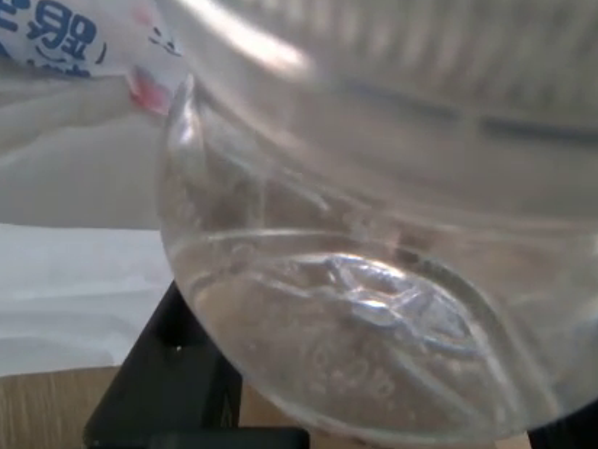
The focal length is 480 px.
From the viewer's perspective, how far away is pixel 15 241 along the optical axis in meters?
0.158

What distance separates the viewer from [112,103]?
267 mm

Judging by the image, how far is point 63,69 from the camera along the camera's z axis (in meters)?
0.261

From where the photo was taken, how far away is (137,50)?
278 millimetres

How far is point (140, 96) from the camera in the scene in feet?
0.923

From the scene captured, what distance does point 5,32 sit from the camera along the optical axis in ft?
0.793

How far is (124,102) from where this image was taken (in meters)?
0.273

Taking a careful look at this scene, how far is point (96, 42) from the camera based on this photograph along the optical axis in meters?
0.270

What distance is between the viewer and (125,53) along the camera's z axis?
277mm
